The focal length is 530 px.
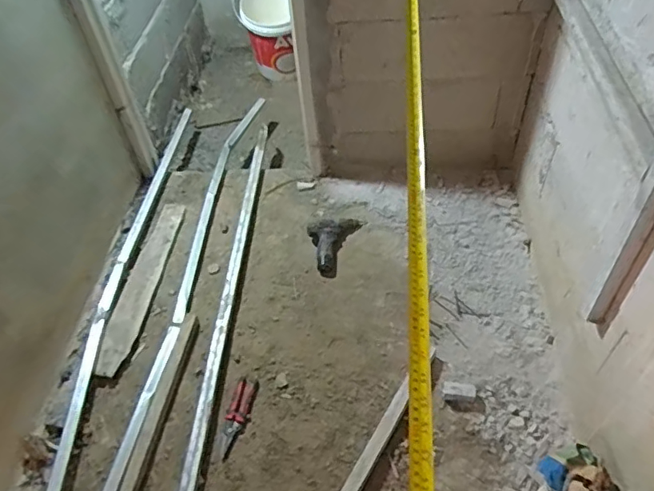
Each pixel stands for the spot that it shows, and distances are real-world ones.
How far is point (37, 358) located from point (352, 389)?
2.813ft

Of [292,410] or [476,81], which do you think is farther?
[476,81]

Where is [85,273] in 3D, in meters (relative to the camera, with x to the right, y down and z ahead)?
(-0.795, 0.094, 1.737)

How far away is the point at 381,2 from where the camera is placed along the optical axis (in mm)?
1566

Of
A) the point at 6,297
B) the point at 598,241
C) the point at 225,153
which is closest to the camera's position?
the point at 598,241

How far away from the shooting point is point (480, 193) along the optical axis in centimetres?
197.6

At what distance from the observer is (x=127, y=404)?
1.50 metres

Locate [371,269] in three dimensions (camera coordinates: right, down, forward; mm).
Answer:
(147, 78, 1740)

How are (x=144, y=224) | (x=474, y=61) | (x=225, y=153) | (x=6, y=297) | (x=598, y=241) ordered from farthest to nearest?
(x=225, y=153) > (x=144, y=224) > (x=474, y=61) > (x=6, y=297) > (x=598, y=241)

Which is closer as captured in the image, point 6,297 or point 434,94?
point 6,297

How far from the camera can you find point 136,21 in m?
2.04

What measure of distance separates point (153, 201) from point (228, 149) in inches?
15.59

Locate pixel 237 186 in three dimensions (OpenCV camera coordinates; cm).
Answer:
(-34.1, -22.5, 201.7)

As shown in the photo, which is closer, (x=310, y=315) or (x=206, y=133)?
(x=310, y=315)

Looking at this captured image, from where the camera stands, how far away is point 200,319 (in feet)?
5.40

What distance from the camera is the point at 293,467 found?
1.34 meters

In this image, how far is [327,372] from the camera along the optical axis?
1.52 metres

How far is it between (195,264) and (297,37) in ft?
2.70

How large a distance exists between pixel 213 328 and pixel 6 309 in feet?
1.77

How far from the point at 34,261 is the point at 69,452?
1.739ft

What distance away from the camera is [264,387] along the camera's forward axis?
4.893 ft

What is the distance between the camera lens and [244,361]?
154.1 cm

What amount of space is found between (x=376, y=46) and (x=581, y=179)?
753 mm
